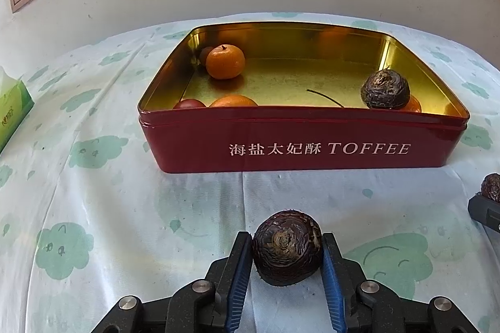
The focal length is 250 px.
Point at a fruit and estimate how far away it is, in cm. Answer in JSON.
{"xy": [287, 253], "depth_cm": 10.2}
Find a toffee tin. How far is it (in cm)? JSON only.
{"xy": [303, 144], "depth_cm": 14.9}
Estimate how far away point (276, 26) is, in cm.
24.7
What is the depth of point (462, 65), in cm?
36.5
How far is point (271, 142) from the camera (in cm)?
14.7
